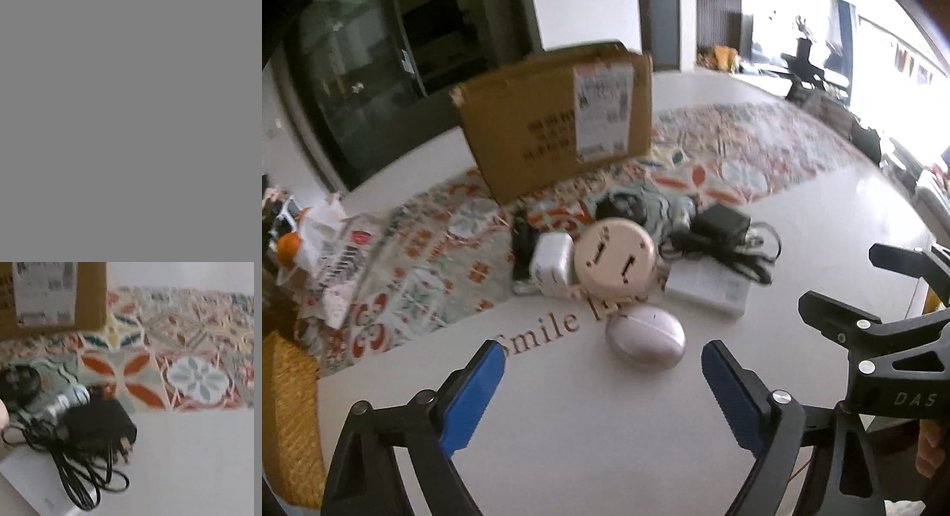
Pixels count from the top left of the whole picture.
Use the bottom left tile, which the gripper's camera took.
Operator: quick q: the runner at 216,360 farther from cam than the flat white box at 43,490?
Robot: Yes
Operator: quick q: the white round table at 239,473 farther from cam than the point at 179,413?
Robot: No
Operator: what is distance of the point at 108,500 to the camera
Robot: 21.3 centimetres
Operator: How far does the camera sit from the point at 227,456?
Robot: 24.9 centimetres
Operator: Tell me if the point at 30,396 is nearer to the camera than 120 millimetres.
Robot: No
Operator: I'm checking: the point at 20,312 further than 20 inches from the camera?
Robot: No
